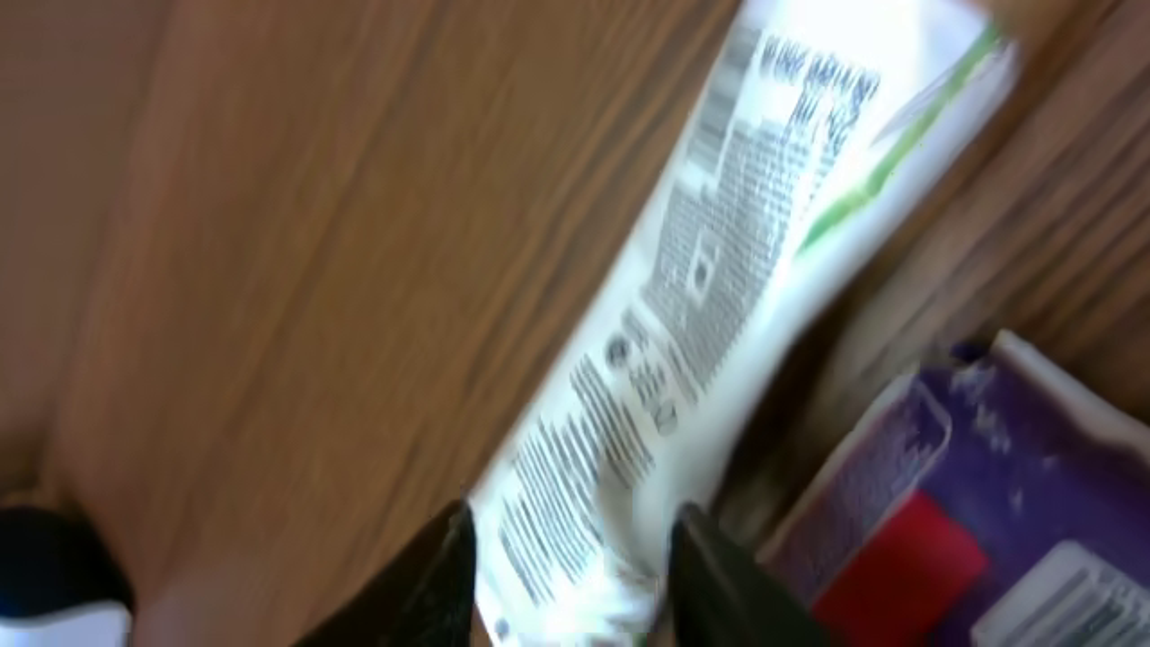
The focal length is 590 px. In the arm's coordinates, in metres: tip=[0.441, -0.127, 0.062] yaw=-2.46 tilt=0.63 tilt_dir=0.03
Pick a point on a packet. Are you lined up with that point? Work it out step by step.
Packet: pixel (964, 536)
Going straight down, the gripper lands at: (704, 435)
Offset right in the picture ≈ 0.055 m
Offset up in the picture ≈ 0.006 m (measured parallel to the ground, though from here the point appears below the landing spot)
Picture right, in the arm's axes = (cos(yaw), sin(yaw)) = (cos(-2.46), sin(-2.46)) = (-0.777, -0.630)
Picture up, in the arm's axes = (-sin(yaw), cos(yaw)) = (0.630, -0.777)
Move = offset right * picture right + offset up * picture up = 0.055 * (-0.777, -0.630) + 0.006 * (0.630, -0.777) = (-0.039, -0.039) m
Goal = tip + move = (0.441, -0.127) + (-0.039, -0.039) = (0.402, -0.166) m
Length of the move = sqrt((-0.039)^2 + (-0.039)^2) = 0.055 m
Lined up (within 0.02 m)? 0.055 >= 0.02, so no
